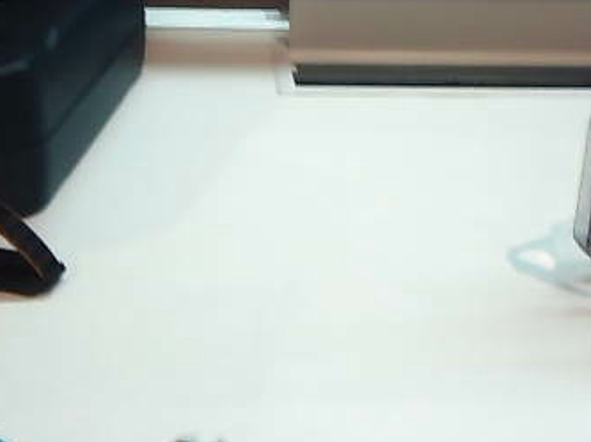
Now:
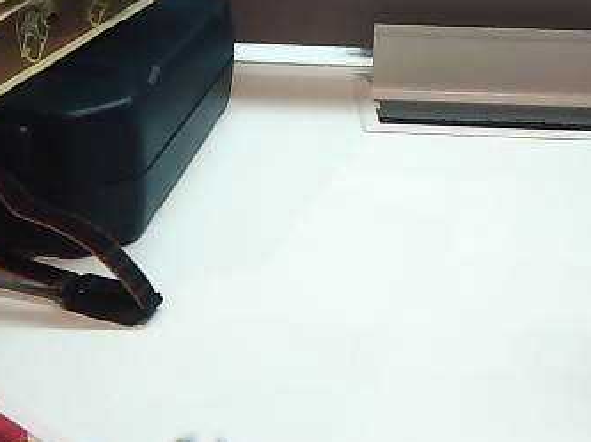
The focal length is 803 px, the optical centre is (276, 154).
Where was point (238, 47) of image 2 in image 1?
[150, 11]
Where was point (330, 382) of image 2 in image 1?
[235, 342]
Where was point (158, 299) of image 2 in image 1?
[61, 269]
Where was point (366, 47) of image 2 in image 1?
[282, 9]
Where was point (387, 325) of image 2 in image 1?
[294, 284]
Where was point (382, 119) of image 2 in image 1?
[298, 82]
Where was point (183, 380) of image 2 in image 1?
[85, 348]
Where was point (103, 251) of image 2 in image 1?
[1, 222]
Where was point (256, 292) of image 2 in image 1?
[163, 256]
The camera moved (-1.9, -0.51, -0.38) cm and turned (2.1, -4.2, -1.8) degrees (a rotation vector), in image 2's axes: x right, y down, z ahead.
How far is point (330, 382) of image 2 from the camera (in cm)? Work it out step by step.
In image 1: (235, 342)
Lens distortion: small
Without the rotation = (235, 342) rotated by (-2.1, 4.2, 1.8) degrees = (287, 373)
Disparity in x = 287 - 330 = -43 px
Pixels from centre = 287 - 276 = 11 px
Depth = (focal length * move right - pixels from centre * move ahead) / disparity = (803 * (-1.9) - 11 * (-0.38)) / (-43) = (-1525.7 - (-4.18)) / (-43) = -1521.52 / (-43) = 35.4 cm
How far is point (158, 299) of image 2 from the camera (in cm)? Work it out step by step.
In image 1: (61, 269)
Lens distortion: small
Without the rotation = (61, 269) rotated by (-2.1, 4.2, 1.8) degrees = (118, 291)
Disparity in x = 118 - 158 = -40 px
Pixels from centre = 118 - 276 = -158 px
Depth = (focal length * move right - pixels from centre * move ahead) / disparity = (803 * (-1.9) - (-158) * (-0.38)) / (-40) = (-1525.7 - 60.04) / (-40) = -1585.74 / (-40) = 39.6 cm
